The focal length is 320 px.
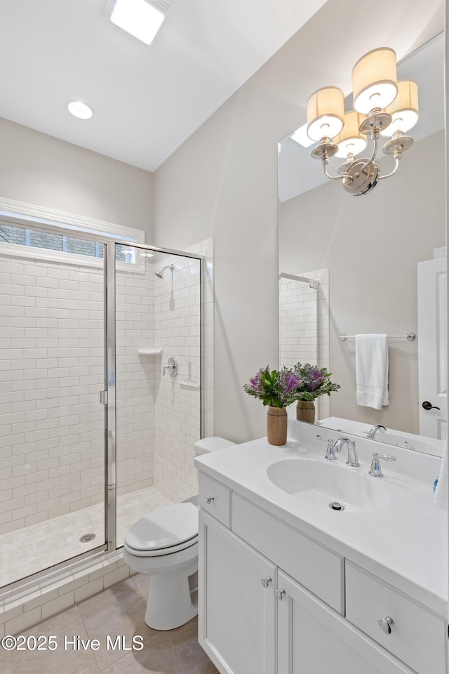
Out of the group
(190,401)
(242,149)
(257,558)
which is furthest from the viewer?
(190,401)

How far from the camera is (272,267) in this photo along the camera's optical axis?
1.73 meters

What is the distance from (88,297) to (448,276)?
205 cm

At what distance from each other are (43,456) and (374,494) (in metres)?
2.02

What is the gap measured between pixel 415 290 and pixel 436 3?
971 mm

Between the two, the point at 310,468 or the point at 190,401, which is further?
the point at 190,401

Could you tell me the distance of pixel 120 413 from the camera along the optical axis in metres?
2.20

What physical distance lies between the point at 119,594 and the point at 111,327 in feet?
4.81

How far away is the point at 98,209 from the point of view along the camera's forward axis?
2607mm

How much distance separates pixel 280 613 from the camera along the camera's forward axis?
2.99 ft

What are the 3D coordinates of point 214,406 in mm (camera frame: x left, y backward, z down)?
(68, -2172, 468)

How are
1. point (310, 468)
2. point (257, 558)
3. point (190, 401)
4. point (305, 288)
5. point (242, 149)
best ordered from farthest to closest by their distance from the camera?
point (190, 401) > point (242, 149) > point (305, 288) > point (310, 468) > point (257, 558)

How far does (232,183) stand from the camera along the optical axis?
2.01 metres

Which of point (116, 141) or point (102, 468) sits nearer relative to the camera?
point (102, 468)

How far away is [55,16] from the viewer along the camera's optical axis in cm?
153

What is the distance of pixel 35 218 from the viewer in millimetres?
2352

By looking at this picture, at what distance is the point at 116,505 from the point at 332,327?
1762 millimetres

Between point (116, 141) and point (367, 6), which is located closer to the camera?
point (367, 6)

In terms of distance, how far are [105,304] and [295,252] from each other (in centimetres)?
119

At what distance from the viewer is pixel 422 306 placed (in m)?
1.10

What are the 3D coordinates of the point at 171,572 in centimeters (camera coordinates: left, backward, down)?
(24, -146, 106)

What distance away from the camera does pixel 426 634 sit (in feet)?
1.99

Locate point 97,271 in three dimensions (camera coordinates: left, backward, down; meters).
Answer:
(0.79, -2.03, -0.41)
